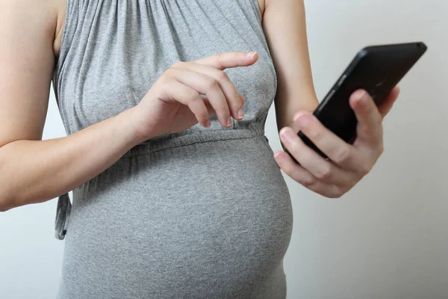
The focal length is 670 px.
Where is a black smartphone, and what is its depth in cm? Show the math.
Pixel: (366, 78)
Edges: (292, 157), (420, 42)
Size in pixels = sqrt((420 - 292)^2 + (157 - 42)^2) = 172 px
Physical size: about 17.0 cm
Distance = focal length * physical size / size in pixels = 670 * 17.0 / 172 = 66.2 cm
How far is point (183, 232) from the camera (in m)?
0.80
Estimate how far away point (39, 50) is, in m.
0.84
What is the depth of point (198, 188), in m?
0.82
